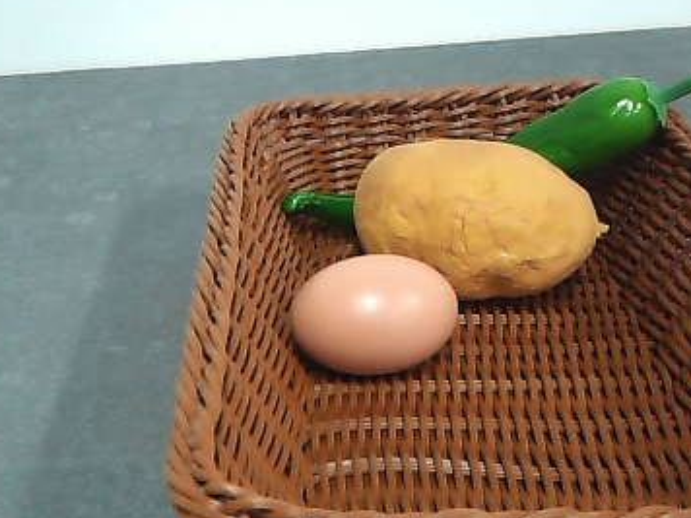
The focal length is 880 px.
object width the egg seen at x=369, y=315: 58mm
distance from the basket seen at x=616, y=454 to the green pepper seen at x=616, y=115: 155mm
